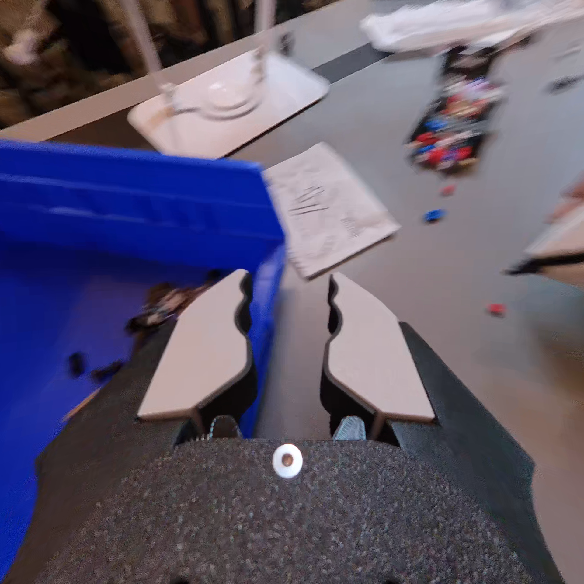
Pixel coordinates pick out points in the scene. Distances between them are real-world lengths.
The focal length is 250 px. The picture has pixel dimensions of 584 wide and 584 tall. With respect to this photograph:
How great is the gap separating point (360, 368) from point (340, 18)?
1.946 feet

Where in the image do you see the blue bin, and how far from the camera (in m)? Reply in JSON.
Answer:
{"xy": [132, 202], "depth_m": 0.172}

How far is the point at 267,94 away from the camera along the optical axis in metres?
0.328

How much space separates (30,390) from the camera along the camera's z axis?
0.611 ft

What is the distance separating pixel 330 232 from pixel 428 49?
0.357 metres

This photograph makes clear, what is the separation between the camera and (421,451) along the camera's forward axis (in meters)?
0.054

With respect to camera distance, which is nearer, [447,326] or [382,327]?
[382,327]

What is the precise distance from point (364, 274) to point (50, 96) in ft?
8.591

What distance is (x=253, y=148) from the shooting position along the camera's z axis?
11.48 inches

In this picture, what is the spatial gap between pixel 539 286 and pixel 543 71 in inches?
12.96

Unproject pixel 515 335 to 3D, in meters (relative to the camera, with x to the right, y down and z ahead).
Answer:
(0.172, 0.033, 0.189)

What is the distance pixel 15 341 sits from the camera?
0.203 metres

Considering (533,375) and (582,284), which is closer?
(582,284)

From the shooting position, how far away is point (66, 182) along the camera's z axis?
0.168 metres

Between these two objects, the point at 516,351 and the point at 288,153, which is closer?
the point at 516,351

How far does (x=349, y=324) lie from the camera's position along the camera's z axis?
3.54 inches

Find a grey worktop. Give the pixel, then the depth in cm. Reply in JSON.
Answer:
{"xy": [426, 300], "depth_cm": 20.4}

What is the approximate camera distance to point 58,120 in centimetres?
33.5

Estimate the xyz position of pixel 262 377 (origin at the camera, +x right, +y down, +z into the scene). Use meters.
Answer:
(-0.020, 0.059, 0.170)
